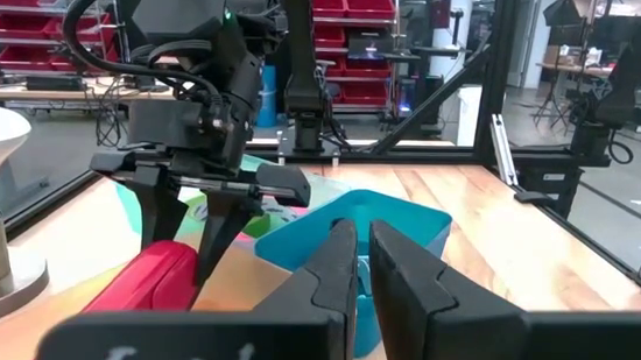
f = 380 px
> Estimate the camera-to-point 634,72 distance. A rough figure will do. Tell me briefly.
I'd say 65 cm.
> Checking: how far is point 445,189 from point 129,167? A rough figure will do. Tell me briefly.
It's about 51 cm.
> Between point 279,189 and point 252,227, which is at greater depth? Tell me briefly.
Point 252,227 sits farther back.
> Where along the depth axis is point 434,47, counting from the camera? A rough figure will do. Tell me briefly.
I'd estimate 384 cm.
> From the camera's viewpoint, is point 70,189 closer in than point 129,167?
Nope
